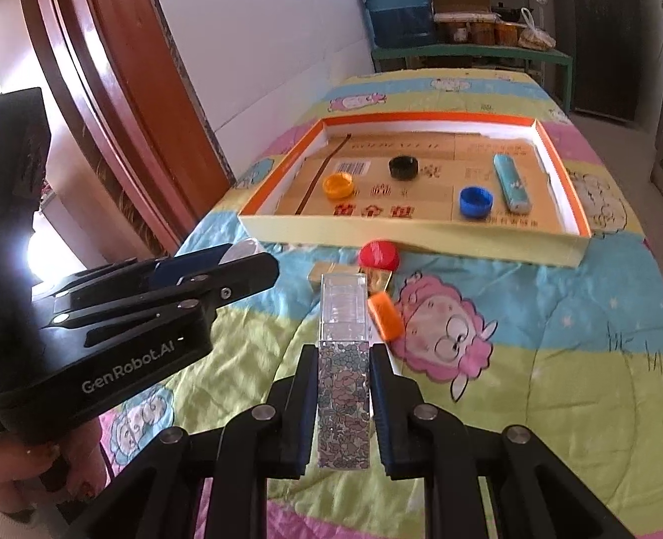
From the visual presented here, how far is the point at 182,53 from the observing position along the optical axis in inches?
11.29

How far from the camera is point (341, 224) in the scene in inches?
9.43

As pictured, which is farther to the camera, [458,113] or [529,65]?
[529,65]

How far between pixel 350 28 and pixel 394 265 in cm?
96.9

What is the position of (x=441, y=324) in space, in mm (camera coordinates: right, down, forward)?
(71, 36, 188)

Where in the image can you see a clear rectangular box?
(343, 350)

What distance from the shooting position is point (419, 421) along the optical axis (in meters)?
0.073

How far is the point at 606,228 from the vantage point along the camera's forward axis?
195 millimetres

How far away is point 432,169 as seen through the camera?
0.978ft

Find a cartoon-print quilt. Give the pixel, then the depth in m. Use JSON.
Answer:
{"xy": [549, 325], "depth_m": 0.164}

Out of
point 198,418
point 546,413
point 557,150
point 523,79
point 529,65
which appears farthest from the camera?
point 529,65

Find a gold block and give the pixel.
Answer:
[322, 268]

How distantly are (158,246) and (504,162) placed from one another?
567 mm

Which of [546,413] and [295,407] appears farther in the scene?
[546,413]

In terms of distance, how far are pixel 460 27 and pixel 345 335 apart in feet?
4.268

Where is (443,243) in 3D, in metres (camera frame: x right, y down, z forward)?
(0.084, -0.020, 0.218)

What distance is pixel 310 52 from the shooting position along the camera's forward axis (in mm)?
574

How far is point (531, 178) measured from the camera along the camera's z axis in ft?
0.848

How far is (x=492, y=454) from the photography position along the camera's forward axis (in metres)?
0.061

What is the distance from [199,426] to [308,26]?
2.534 ft
